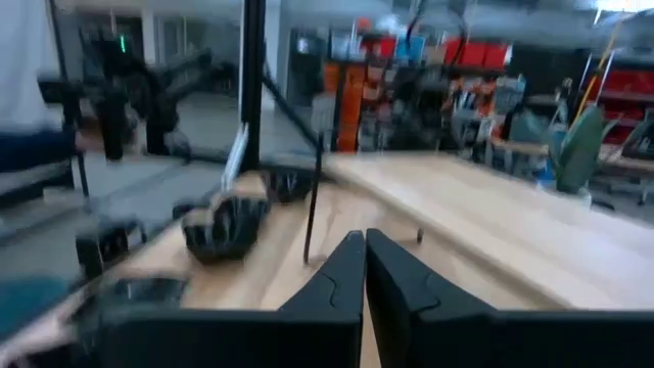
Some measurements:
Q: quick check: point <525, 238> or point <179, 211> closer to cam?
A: Point <525, 238>
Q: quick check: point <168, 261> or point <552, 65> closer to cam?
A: Point <168, 261>
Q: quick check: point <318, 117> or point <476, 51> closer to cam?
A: Point <476, 51>
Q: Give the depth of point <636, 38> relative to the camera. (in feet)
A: Roughly 11.5ft
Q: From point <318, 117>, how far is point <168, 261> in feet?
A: Roughly 8.4ft
